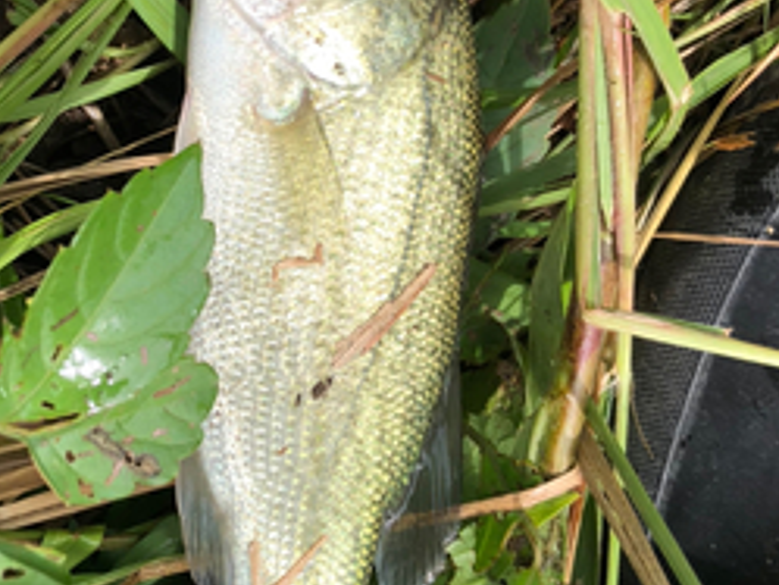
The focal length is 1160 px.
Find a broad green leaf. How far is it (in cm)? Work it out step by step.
Pixel: (117, 342)
Edge pixels: (70, 502), (179, 154)
Size in pixels = sqrt((179 - 70)^2 + (502 - 154)^2) = 365 px
Actual size: about 7.3 cm
Depth = focal length * actual size / size in pixels = 1160 * 7.3 / 365 = 23.2 cm
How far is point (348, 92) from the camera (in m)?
0.266
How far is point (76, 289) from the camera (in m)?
0.229
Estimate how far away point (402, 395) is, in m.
0.277
